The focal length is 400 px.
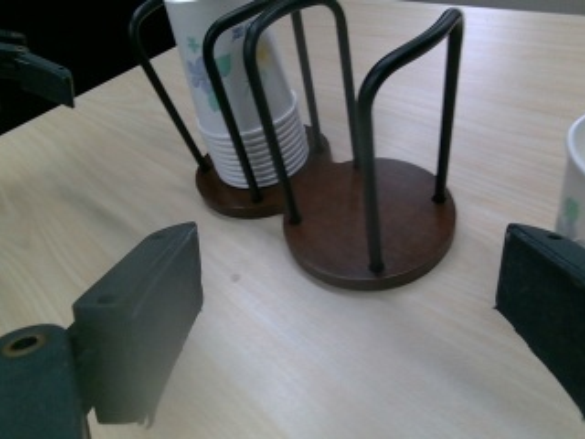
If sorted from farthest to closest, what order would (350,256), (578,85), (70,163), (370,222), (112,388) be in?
(70,163), (578,85), (350,256), (370,222), (112,388)

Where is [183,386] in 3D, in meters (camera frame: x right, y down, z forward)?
(-0.054, 0.084, 0.202)

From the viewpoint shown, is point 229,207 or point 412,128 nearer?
point 229,207

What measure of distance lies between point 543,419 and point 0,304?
32.1 centimetres

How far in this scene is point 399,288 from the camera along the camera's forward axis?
0.216 metres

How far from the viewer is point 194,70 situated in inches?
9.27

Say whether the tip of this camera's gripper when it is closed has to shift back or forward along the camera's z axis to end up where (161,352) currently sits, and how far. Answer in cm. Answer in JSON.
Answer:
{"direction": "back", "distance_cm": 3.6}

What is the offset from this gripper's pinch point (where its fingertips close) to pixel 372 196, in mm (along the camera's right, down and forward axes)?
(20, -16, 62)

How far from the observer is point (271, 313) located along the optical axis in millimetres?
222

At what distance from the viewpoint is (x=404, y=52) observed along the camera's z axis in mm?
137

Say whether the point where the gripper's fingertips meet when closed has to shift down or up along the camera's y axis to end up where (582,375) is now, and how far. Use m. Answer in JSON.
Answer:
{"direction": "down", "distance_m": 0.022}

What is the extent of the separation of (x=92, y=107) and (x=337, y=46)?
0.986 ft

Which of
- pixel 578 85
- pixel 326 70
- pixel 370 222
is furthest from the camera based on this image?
pixel 326 70

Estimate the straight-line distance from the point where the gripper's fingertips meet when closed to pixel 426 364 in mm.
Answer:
106

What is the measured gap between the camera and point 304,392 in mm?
187

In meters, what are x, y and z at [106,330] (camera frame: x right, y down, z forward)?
(-0.030, 0.018, 0.065)

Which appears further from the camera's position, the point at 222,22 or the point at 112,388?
the point at 222,22

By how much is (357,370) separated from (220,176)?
0.582ft

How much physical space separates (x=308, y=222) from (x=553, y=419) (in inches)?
6.20

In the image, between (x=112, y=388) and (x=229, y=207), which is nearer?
(x=112, y=388)

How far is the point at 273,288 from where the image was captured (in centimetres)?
23.5

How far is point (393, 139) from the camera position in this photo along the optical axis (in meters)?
0.312

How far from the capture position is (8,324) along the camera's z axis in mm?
260

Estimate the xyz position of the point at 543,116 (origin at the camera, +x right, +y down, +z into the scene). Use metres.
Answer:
(0.193, -0.080, 0.294)

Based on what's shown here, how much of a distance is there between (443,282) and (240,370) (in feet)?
0.382

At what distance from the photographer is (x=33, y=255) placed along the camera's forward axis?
0.305 meters

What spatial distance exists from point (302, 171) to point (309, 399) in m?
0.159
